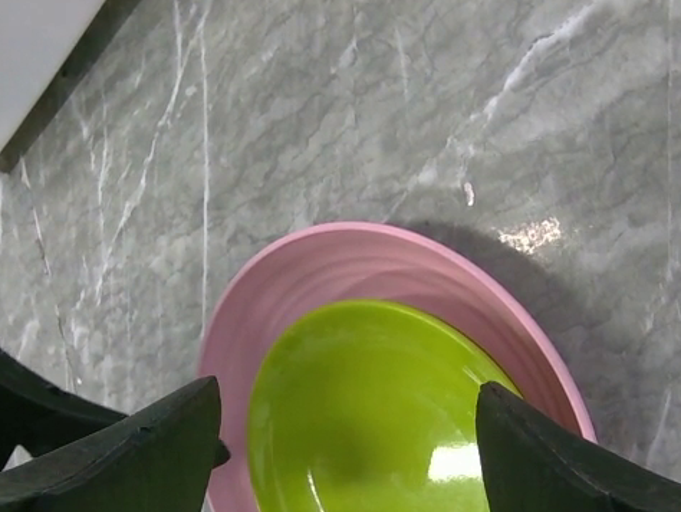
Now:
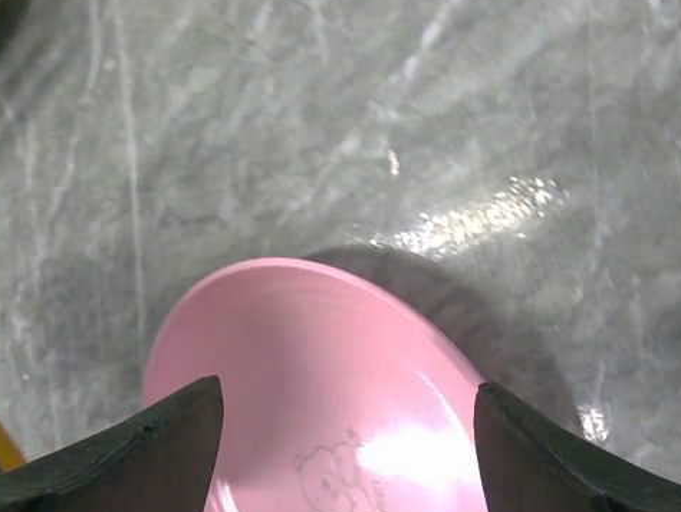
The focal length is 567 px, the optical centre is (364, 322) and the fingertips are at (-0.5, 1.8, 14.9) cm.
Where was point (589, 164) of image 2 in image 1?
[664, 204]
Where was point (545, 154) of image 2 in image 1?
[620, 193]
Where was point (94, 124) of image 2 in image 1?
[170, 145]
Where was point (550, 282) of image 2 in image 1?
[620, 312]
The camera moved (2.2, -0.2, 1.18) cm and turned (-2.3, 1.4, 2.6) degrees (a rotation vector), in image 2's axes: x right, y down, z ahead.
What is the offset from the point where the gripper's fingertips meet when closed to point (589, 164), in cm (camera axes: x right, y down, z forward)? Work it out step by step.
Match in image 1: (664, 204)
Lens distortion: small
Corrected for the turn = (664, 204) rotated by (2.3, -1.4, -2.6) degrees = (643, 168)
Parallax in x = 643 - 589 = 54 px
Pixels from centre = 643 - 364 = 279 px
Depth = (focal length * move right - pixels from centre * move ahead) / parallax = (567 * 2.2 - 279 * 1.18) / 54 = (1247.4 - 329.22) / 54 = 918.18 / 54 = 17.0 cm
Right of the camera = (x - centre x) * depth / focal length = (589 - 364) * 17.0 / 567 = 6.7 cm
Down from the camera = (y - centre y) * depth / focal length = (164 - 322) * 17.0 / 567 = -4.7 cm
Offset = (right, down, depth) - fingertips = (6.7, -4.7, 17.0) - (-0.5, 1.8, 14.9) = (7.2, -6.5, 2.1) cm
Would closing now pinch that exact spot? no
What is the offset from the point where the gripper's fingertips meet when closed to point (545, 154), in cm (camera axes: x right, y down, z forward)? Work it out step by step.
Match in image 1: (620, 193)
Lens distortion: small
Corrected for the turn = (620, 193) rotated by (2.3, -1.4, -2.6) degrees = (599, 159)
Parallax in x = 599 - 545 = 54 px
Pixels from centre = 599 - 364 = 235 px
Depth = (focal length * move right - pixels from centre * move ahead) / parallax = (567 * 2.2 - 235 * 1.18) / 54 = (1247.4 - 277.3) / 54 = 970.1 / 54 = 18.0 cm
Right of the camera = (x - centre x) * depth / focal length = (545 - 364) * 18.0 / 567 = 5.7 cm
Down from the camera = (y - centre y) * depth / focal length = (154 - 322) * 18.0 / 567 = -5.3 cm
Offset = (right, down, depth) - fingertips = (5.7, -5.3, 18.0) - (-0.5, 1.8, 14.9) = (6.2, -7.1, 3.1) cm
Would closing now pinch that exact spot? no
